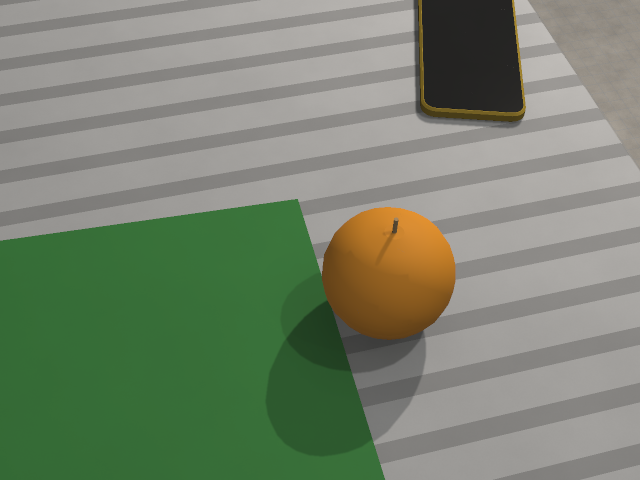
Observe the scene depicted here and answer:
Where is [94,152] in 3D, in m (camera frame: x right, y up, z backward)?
(-0.146, 0.057, -0.773)

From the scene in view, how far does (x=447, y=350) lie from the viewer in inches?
26.81

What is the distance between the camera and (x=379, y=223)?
25.56 inches

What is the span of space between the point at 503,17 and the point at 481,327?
28.3cm

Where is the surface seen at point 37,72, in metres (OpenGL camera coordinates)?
(-0.194, 0.115, -0.822)

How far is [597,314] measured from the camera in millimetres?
704

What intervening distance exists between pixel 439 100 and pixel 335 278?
8.35 inches

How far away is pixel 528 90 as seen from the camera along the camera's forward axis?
834mm

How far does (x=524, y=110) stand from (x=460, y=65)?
5.9 centimetres

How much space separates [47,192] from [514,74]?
329mm

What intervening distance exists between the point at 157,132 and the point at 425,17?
0.725 ft

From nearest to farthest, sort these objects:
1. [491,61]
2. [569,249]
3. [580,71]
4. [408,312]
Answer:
[408,312] → [569,249] → [491,61] → [580,71]

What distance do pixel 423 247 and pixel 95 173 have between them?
9.28 inches

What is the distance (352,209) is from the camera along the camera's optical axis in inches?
29.55

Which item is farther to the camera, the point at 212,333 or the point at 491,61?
the point at 491,61

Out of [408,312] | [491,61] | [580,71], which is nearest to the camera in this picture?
[408,312]

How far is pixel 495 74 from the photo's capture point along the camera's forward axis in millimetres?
831

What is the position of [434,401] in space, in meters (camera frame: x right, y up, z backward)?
(0.063, -0.089, -0.657)

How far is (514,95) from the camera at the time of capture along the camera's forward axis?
2.683 ft

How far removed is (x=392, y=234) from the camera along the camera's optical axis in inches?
25.31

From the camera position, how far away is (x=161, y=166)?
0.768 meters

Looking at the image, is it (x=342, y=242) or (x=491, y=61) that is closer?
(x=342, y=242)

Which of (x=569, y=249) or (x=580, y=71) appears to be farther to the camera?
(x=580, y=71)
